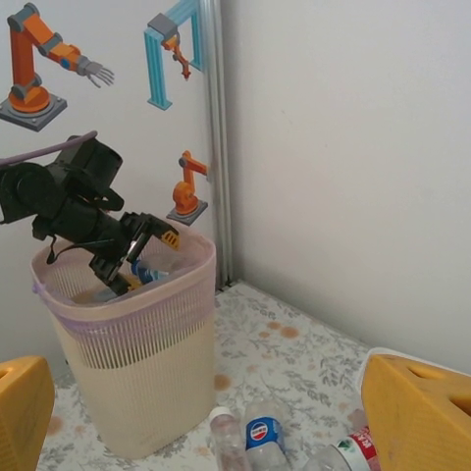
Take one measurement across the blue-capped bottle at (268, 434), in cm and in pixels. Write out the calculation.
Physical size ~ 5.3 cm
Edge pixels: (246, 436), (282, 434)
Size in pixels = sqrt((282 - 246)**2 + (436 - 434)**2) = 36 px
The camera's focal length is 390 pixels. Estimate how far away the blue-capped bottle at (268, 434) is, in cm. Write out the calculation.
Depth = focal length * physical size / size in pixels = 390 * 5.3 / 36 = 57.4 cm
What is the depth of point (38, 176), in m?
0.414
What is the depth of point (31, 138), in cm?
68.7
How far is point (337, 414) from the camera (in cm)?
64.1
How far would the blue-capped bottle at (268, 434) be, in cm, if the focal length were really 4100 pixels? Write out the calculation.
Depth = focal length * physical size / size in pixels = 4100 * 5.3 / 36 = 603.6 cm
